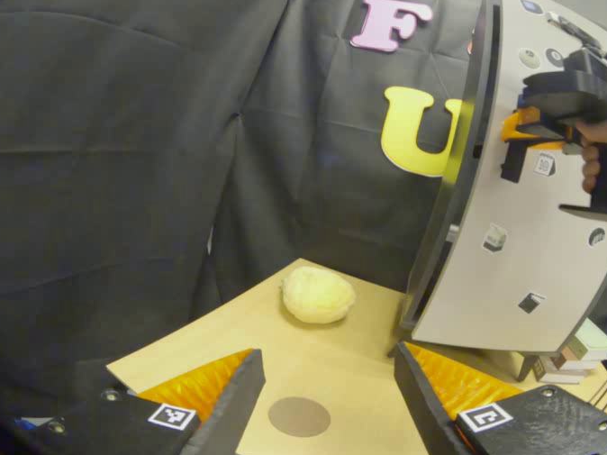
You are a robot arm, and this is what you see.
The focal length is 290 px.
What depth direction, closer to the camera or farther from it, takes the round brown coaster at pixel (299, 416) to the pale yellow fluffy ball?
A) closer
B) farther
B) farther
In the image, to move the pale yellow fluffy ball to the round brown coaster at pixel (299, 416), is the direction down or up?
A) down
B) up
A) down
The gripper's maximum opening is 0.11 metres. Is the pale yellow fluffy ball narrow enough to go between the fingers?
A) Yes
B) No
B) No
